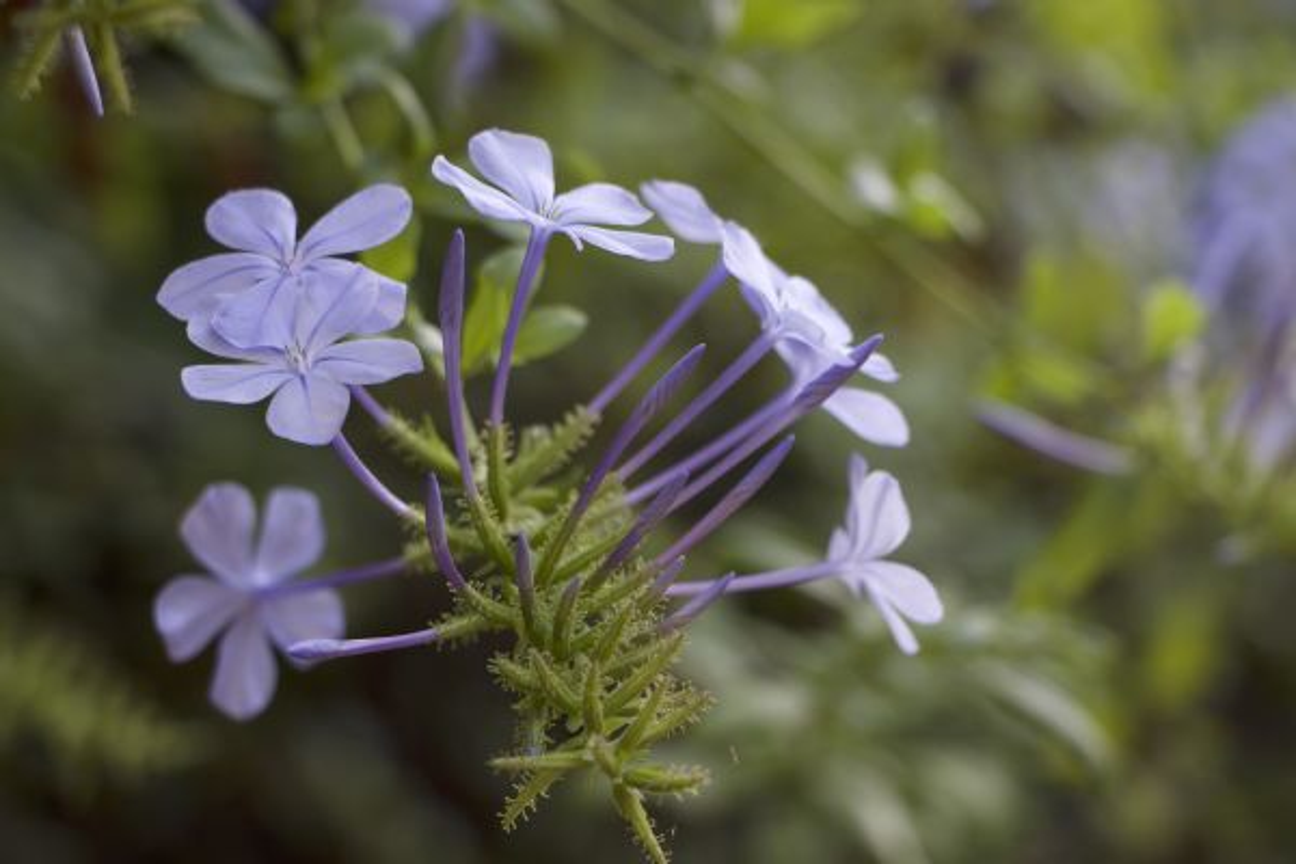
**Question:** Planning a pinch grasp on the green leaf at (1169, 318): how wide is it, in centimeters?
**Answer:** 0.9 centimeters or so.

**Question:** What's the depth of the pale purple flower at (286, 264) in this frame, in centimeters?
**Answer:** Roughly 25.5 centimeters.

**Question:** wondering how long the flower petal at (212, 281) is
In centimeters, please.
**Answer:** It's about 1.2 centimeters long.

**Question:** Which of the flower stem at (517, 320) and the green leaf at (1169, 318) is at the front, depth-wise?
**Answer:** The flower stem, it seems.

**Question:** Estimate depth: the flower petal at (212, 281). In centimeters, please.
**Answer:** Its depth is about 25.4 centimeters.

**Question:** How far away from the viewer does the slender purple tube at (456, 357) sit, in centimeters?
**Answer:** I'd estimate 25.7 centimeters.

